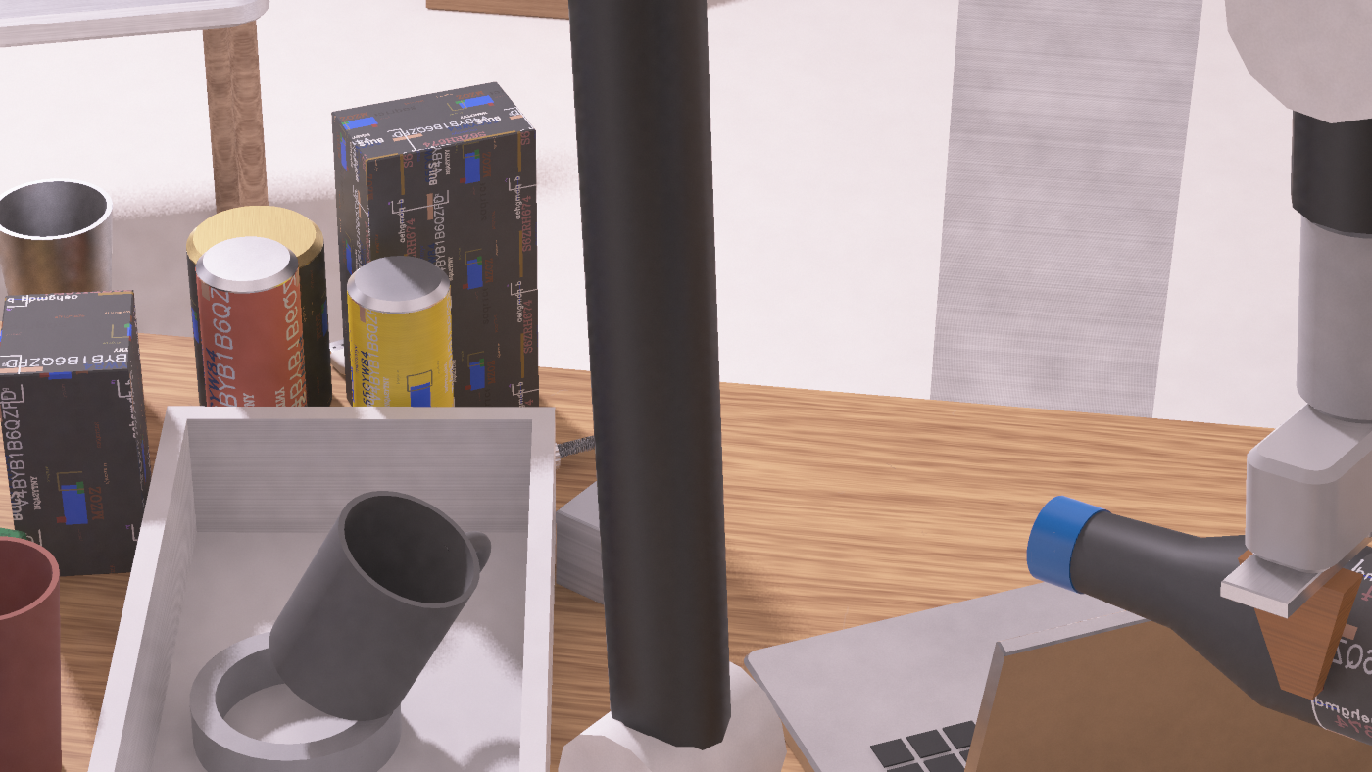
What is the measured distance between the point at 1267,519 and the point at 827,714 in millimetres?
587

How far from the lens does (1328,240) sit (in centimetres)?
89.4

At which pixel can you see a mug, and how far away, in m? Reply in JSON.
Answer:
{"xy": [365, 625], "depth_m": 1.393}

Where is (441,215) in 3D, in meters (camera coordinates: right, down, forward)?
(-0.129, -0.090, 1.612)

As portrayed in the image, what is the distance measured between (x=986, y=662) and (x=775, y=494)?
188 millimetres

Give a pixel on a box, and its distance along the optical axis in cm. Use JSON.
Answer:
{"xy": [453, 218], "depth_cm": 161.6}

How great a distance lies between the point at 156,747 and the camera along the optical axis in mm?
1462

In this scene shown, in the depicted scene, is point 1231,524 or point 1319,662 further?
point 1231,524

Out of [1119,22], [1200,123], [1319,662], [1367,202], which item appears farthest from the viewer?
[1200,123]

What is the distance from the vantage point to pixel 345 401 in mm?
1720

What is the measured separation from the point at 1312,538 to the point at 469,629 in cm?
70.6

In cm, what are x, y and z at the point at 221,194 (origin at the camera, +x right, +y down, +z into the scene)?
(-52.1, -21.5, 343.4)

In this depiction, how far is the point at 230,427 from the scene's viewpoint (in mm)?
1572

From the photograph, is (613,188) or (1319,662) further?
(613,188)

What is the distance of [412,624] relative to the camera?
139.2 centimetres

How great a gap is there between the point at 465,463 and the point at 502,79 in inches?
86.66

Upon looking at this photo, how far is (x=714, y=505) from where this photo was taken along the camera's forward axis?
1160 millimetres

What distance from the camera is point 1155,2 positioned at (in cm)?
246.2

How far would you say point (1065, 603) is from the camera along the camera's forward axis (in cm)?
155.5
